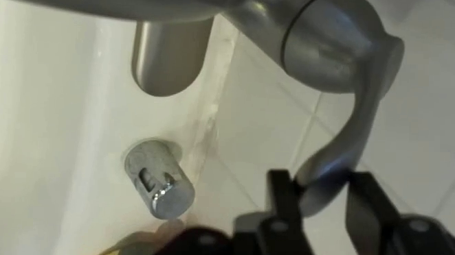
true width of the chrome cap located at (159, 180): 1.6 inches
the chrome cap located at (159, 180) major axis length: 3.0 inches
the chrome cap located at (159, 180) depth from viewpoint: 16.8 inches
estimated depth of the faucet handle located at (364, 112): 7.6 inches
